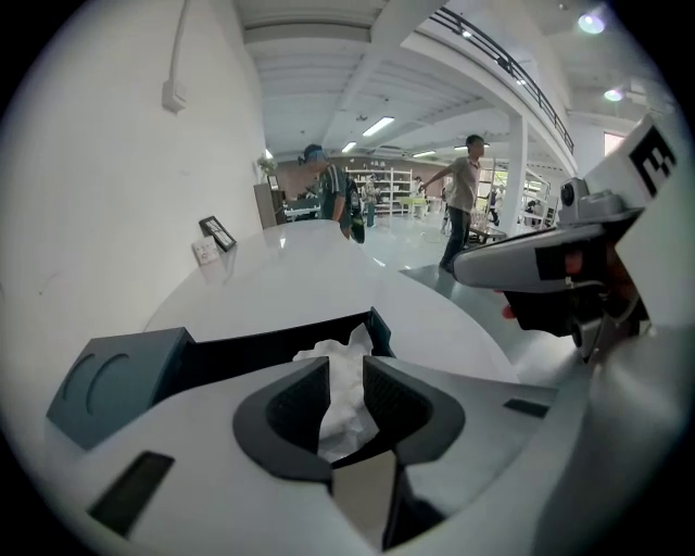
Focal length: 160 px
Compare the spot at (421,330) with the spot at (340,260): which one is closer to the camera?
spot at (421,330)
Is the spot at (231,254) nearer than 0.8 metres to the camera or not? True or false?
True
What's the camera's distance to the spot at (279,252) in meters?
0.507
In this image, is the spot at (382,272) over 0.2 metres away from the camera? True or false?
True
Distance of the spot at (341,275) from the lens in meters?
0.354
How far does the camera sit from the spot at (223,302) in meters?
0.277
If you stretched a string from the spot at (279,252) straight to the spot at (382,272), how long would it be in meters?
0.338
